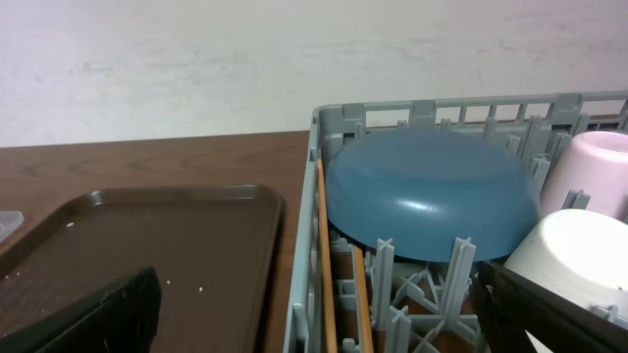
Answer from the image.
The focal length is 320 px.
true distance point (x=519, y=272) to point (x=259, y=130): 0.508 meters
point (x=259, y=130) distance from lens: 0.626 meters
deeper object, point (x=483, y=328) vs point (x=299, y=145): point (x=299, y=145)
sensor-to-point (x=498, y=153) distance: 0.287 meters
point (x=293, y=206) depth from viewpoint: 0.415 meters
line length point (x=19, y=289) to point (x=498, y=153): 0.485 meters
